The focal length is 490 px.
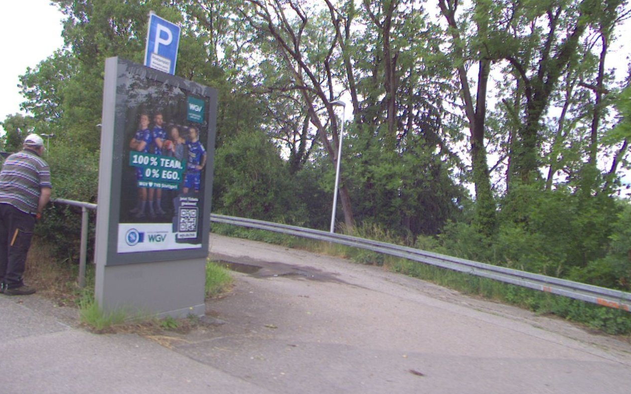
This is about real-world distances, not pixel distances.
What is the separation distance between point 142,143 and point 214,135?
1029 mm

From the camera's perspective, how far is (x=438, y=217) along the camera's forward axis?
4141 centimetres

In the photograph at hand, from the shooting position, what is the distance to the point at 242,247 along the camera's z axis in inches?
649

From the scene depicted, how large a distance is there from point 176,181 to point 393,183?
17.3 meters

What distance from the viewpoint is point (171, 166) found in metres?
5.15

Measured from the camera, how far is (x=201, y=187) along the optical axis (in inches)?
220

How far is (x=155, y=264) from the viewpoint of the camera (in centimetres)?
501

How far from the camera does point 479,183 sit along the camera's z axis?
64.6 feet

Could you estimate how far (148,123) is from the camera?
4849 millimetres

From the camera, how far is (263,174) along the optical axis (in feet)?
73.7

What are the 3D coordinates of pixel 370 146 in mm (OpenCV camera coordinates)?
(2857, -2533, 25541)

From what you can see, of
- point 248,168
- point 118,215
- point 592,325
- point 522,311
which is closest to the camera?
point 118,215

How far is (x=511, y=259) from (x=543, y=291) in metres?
6.81

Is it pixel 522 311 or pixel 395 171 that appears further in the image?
pixel 395 171

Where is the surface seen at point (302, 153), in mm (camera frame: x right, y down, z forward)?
(-962, -3075, 36011)

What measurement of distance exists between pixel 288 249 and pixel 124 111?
1319 cm

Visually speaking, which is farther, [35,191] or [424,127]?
[424,127]

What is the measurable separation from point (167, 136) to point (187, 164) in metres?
0.39

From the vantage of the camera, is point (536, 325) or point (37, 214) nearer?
point (37, 214)

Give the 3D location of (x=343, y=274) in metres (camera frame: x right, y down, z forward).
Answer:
(0.71, 1.88, 12.36)

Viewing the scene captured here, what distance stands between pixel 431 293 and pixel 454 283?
1891 mm

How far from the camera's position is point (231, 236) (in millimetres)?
20289

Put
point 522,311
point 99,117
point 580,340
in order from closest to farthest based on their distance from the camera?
1. point 580,340
2. point 522,311
3. point 99,117
